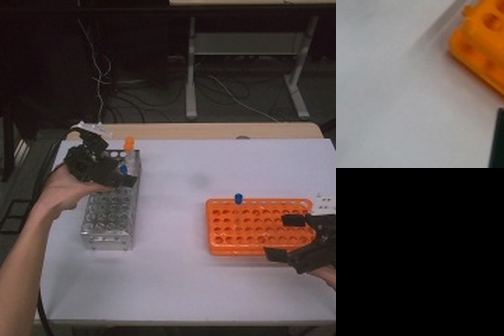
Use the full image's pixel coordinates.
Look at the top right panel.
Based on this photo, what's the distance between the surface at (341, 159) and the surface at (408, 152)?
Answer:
5.2 cm
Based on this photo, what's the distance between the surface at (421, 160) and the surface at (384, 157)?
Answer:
2.9 cm
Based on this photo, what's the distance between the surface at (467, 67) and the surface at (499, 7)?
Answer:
5.6 cm
